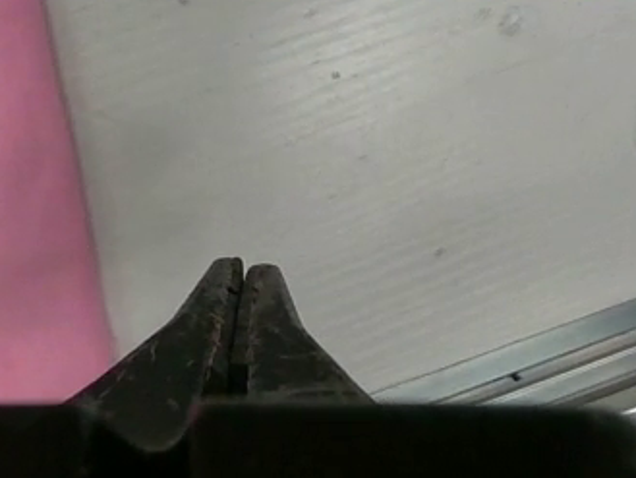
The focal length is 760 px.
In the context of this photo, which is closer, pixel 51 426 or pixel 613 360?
pixel 51 426

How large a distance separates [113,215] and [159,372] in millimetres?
119

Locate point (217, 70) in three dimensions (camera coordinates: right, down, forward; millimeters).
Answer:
(-26, -43, 190)

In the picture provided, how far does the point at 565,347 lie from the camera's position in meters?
0.248

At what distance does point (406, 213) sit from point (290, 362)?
128mm

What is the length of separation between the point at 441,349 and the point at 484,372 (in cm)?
1.8

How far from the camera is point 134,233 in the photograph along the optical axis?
20.5 centimetres

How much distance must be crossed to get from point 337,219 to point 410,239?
0.023 metres

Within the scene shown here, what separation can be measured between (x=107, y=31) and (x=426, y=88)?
84mm

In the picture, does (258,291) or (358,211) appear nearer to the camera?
(258,291)

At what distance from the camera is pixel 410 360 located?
240 mm

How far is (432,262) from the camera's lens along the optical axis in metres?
0.226

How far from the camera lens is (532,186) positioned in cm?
22.0

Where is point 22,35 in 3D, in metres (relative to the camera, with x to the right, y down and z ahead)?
(-0.071, -0.049, 0.176)

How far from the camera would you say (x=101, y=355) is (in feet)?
0.715

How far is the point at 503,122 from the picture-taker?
21.0 cm

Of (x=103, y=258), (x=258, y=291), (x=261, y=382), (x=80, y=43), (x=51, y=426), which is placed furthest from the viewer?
(x=103, y=258)

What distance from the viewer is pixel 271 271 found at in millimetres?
139

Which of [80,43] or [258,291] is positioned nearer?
[258,291]

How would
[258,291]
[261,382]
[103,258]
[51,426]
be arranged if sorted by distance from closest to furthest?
[51,426] → [261,382] → [258,291] → [103,258]

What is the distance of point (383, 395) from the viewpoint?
24.4cm

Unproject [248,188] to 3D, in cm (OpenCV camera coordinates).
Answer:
(-1.9, -1.4, 20.5)

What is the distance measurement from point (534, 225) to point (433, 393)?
6.3 cm
